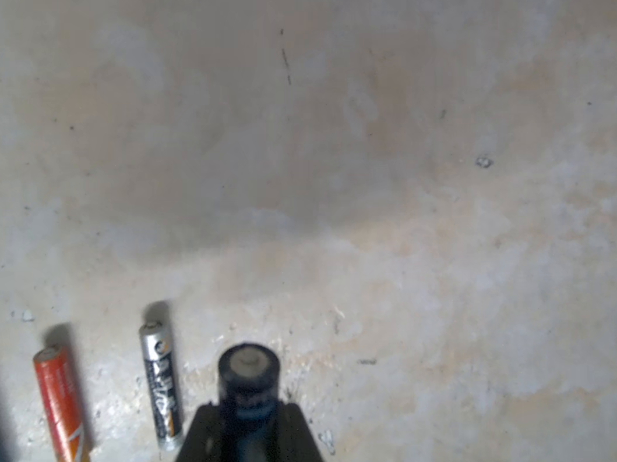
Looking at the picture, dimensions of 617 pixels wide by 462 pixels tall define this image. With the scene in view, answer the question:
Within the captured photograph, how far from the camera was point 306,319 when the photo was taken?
15.6 cm

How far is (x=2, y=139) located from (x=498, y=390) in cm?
21.5

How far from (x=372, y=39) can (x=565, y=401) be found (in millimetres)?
173

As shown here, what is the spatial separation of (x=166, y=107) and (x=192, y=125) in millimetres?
10

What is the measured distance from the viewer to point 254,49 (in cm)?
13.0

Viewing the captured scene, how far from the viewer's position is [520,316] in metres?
0.189

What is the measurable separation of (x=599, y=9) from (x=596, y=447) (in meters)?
0.181

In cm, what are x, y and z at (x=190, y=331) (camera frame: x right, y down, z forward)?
(-4.4, 3.4, 14.0)

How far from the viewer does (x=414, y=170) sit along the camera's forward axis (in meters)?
0.159

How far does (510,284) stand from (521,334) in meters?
0.022

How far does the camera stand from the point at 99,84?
11.4cm

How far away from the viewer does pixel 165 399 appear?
5.24 inches

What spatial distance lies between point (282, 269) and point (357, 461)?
8.6 cm

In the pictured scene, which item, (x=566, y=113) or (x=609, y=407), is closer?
(x=566, y=113)

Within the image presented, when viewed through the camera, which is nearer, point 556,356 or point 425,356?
point 425,356

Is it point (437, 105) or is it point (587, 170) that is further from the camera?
point (587, 170)

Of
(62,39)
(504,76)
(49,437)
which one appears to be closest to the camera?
(62,39)

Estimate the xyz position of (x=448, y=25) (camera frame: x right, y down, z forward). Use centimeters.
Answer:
(5.0, -7.1, 15.3)

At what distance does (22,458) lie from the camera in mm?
128

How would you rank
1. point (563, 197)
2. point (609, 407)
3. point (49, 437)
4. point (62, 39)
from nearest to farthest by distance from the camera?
point (62, 39) < point (49, 437) < point (563, 197) < point (609, 407)

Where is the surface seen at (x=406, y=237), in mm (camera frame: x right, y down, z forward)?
(36, 2, 164)

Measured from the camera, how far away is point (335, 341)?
16.2 cm

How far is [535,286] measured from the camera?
189 mm
